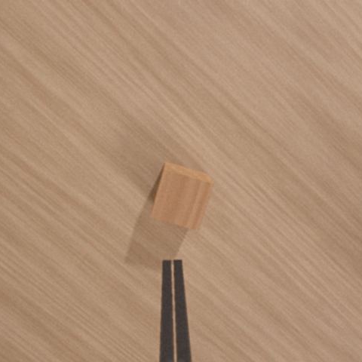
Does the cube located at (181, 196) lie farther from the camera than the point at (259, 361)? no
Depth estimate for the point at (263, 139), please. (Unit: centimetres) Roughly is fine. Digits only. 26
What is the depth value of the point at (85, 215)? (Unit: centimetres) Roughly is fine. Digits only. 27
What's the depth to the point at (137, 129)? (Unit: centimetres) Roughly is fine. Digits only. 25
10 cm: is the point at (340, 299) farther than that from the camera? yes
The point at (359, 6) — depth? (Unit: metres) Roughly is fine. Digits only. 0.24
